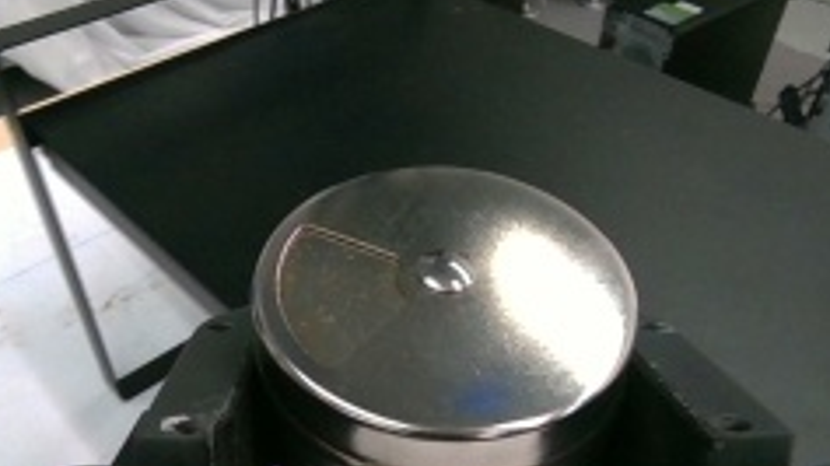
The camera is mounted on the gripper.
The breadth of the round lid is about 1.5 in.
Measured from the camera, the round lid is 2.9 in away.
